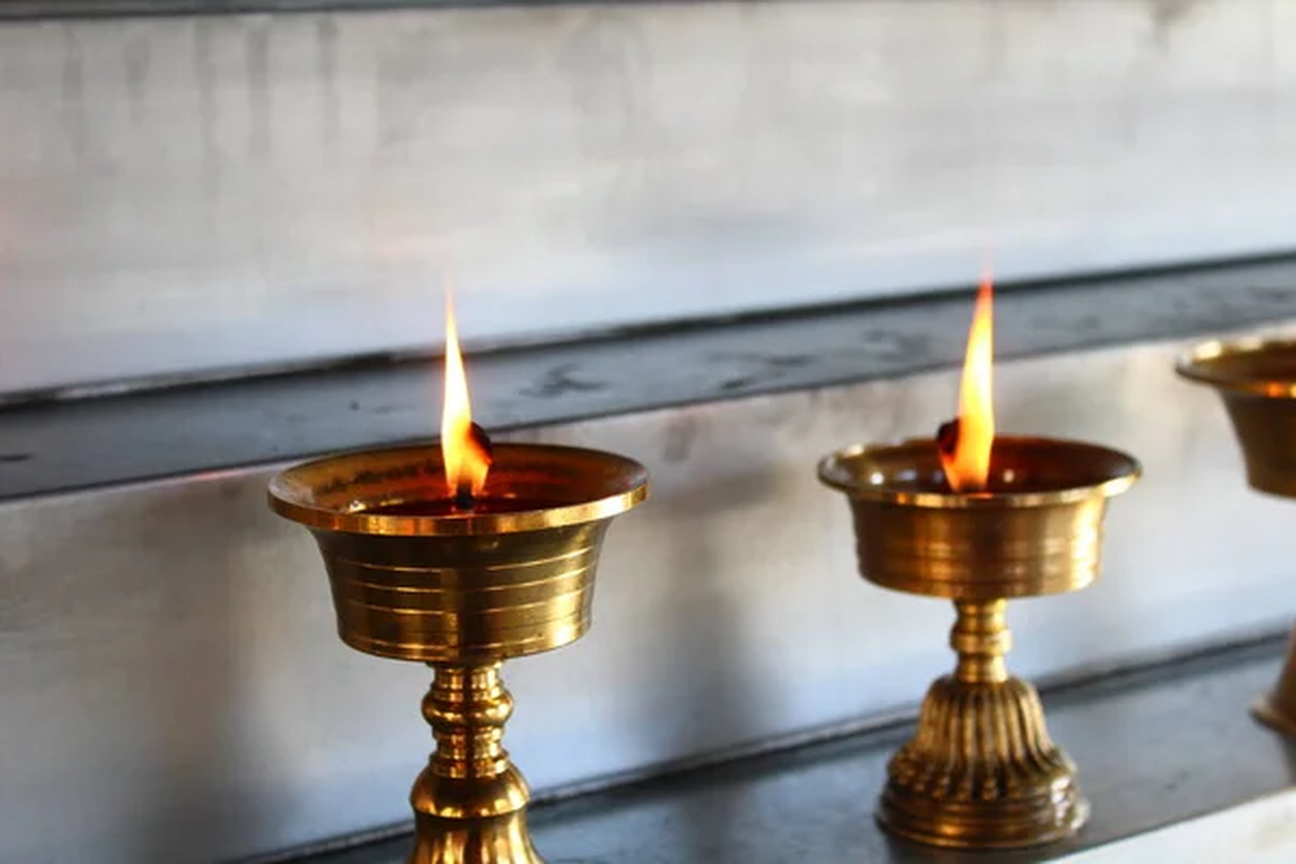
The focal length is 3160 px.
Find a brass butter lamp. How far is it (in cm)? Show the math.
Position in the image: (979, 567)
Edges: (983, 286), (983, 847)
Span in pixels = 847 - 286 = 561 px
True span ≈ 10.9 cm
Depth = focal length · true span / span in pixels = 3160 · 10.9 / 561 = 61.4 cm
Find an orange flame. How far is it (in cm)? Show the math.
Position in the image: (975, 402)
Edges: (966, 491), (988, 275)
Span in pixels = √((988 - 966)² + (491 - 275)²) = 217 px
True span ≈ 4.2 cm
Depth = focal length · true span / span in pixels = 3160 · 4.2 / 217 = 61.2 cm
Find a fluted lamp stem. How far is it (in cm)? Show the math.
Position in the image: (981, 752)
Edges: (977, 601), (986, 845)
Span in pixels = √((986 - 977)² + (845 - 601)²) = 244 px
True span ≈ 4.8 cm
Depth = focal length · true span / span in pixels = 3160 · 4.8 / 244 = 62.2 cm
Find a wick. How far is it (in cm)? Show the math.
Position in the image: (484, 454)
Edges: (461, 510), (482, 428)
Span in pixels = √((482 - 461)² + (510 - 428)²) = 85 px
True span ≈ 1.5 cm
Depth = focal length · true span / span in pixels = 3160 · 1.5 / 85 = 55.8 cm
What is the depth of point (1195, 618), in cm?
73.2
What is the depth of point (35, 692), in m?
0.577
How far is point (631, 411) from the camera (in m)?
0.640
